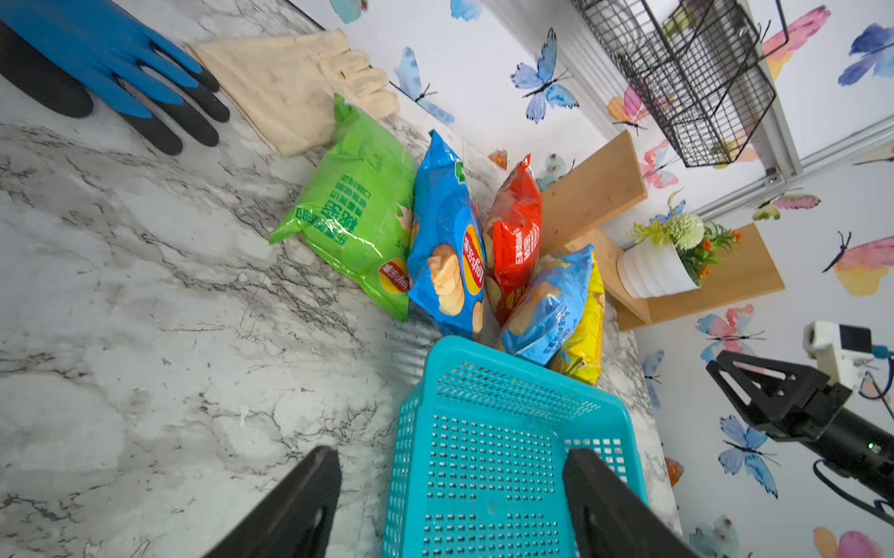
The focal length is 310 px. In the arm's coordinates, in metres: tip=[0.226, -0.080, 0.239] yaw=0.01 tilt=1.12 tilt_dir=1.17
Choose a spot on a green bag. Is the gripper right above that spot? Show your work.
Green bag: at (352, 214)
Spot straight below the gripper: (270, 467)
Gap right in the image ≈ 0.004 m
Gap up in the image ≈ 0.196 m
Image right, in the arm's axes = (cos(yaw), sin(yaw)) = (cos(0.01), sin(0.01)) = (1.000, 0.010)
Image up, in the arm's axes = (-sin(yaw), cos(yaw)) = (-0.010, 1.000)
Move = gap right · image right + gap up · image up = 0.004 · (1.000, 0.010) + 0.196 · (-0.010, 1.000) = (0.002, 0.196) m
Target = tip + move = (0.226, -0.080) + (0.002, 0.196) = (0.228, 0.116) m
Distance to move = √(0.002² + 0.196²) = 0.196 m
Lined up (within 0.02 m)? 0.196 ≥ 0.02, so no
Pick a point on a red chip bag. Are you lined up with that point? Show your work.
Red chip bag: at (513, 222)
Spot straight below the gripper: (270, 467)
Gap right in the image ≈ 0.193 m
Gap up in the image ≈ 0.256 m
Image right, in the arm's axes = (cos(yaw), sin(yaw)) = (cos(0.01), sin(0.01)) = (1.000, 0.010)
Image up, in the arm's axes = (-sin(yaw), cos(yaw)) = (-0.010, 1.000)
Move = gap right · image right + gap up · image up = 0.193 · (1.000, 0.010) + 0.256 · (-0.010, 1.000) = (0.190, 0.258) m
Target = tip + move = (0.226, -0.080) + (0.190, 0.258) = (0.416, 0.178) m
Distance to move = √(0.190² + 0.258²) = 0.320 m
Lined up (within 0.02 m)? 0.320 ≥ 0.02, so no
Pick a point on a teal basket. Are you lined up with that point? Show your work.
Teal basket: at (495, 417)
Spot straight below the gripper: (270, 467)
Gap right in the image ≈ 0.249 m
Gap up in the image ≈ 0.053 m
Image right, in the arm's axes = (cos(yaw), sin(yaw)) = (cos(0.01), sin(0.01)) = (1.000, 0.010)
Image up, in the arm's axes = (-sin(yaw), cos(yaw)) = (-0.010, 1.000)
Move = gap right · image right + gap up · image up = 0.249 · (1.000, 0.010) + 0.053 · (-0.010, 1.000) = (0.248, 0.055) m
Target = tip + move = (0.226, -0.080) + (0.248, 0.055) = (0.474, -0.025) m
Distance to move = √(0.248² + 0.055²) = 0.254 m
Lined up (within 0.02 m)? 0.254 ≥ 0.02, so no
